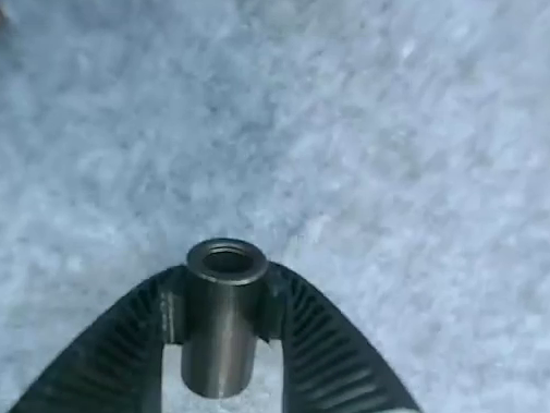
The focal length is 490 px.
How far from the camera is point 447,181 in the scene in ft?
0.417

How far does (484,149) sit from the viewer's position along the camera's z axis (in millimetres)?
122

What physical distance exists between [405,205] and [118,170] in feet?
0.253

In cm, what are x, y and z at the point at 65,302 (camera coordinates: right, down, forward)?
(-6.3, 2.9, 15.1)

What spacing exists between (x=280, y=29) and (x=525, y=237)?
86mm

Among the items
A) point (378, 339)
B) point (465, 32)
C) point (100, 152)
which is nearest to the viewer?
point (465, 32)

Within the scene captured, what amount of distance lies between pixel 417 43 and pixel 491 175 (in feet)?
0.132

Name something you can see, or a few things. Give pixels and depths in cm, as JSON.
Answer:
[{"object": "black sleeve", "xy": [221, 315], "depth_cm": 11.3}]

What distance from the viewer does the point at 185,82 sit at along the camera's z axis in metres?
0.119

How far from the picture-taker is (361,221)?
0.134 m

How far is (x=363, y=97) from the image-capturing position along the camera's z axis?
118mm

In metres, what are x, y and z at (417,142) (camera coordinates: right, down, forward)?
(0.036, -0.016, 0.123)

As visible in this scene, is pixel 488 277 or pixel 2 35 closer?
pixel 2 35

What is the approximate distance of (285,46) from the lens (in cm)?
11.3

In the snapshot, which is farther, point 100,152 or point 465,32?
point 100,152

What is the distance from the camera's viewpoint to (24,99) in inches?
4.83

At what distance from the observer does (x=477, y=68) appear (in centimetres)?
11.2

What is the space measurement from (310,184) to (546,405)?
111mm
